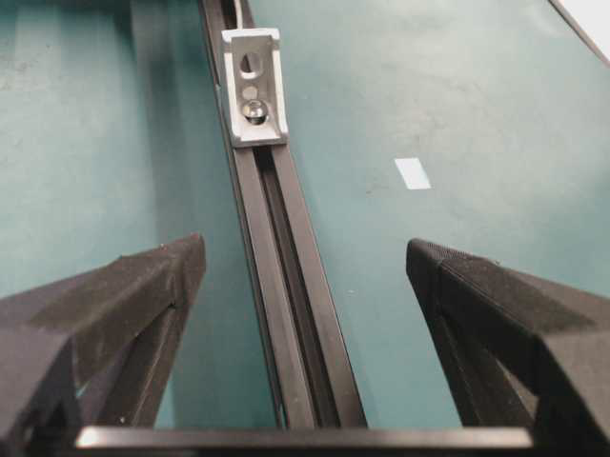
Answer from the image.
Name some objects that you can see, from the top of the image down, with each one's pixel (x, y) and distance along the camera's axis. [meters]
- silver metal corner bracket: [253, 88], 0.212 m
- metal screw: [254, 110], 0.208 m
- black aluminum extrusion rail: [313, 383], 0.153 m

